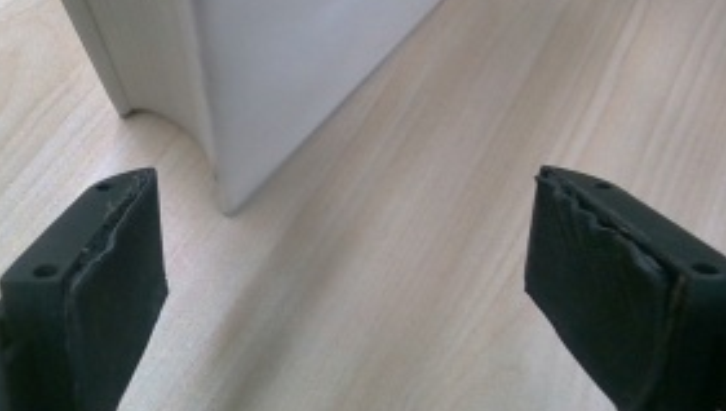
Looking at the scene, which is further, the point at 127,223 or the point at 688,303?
the point at 127,223

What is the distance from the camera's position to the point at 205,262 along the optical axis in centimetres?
15.8

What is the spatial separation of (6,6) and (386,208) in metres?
0.142

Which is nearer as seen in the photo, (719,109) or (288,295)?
(288,295)

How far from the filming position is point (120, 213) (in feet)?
0.279

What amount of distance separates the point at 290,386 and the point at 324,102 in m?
0.083

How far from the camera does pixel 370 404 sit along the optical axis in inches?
6.11

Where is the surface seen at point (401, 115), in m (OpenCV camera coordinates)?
(0.012, -0.030, 0.185)

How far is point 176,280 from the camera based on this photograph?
0.155 meters

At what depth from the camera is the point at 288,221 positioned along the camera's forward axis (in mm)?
167

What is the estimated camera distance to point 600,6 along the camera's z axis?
21.3 cm

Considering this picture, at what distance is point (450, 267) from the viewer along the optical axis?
0.564ft

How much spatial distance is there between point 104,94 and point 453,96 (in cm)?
11.4

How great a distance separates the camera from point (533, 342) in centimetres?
16.9

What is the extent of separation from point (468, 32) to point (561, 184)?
126mm

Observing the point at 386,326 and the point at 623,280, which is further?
the point at 386,326

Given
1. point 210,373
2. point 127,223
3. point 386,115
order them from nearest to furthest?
point 127,223 < point 210,373 < point 386,115

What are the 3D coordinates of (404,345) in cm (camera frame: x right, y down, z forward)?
(1.1, 3.9, 16.2)

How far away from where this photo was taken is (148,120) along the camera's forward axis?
168 millimetres

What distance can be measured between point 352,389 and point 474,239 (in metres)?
0.057

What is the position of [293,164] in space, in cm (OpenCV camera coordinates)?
(-2.2, -1.3, 17.3)

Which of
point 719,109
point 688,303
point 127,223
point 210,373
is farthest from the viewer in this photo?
point 719,109

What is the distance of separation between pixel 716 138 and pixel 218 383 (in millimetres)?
181
